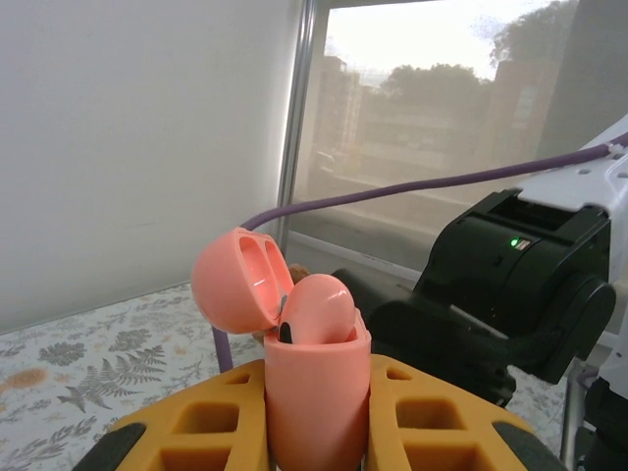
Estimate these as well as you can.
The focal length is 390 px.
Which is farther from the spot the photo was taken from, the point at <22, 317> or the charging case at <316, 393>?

point at <22, 317>

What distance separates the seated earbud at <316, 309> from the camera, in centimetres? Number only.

7.5

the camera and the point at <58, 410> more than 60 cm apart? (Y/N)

N

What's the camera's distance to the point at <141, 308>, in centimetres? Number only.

70.7

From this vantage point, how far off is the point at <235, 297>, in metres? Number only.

0.072

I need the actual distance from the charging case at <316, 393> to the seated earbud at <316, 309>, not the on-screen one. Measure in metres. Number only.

0.015

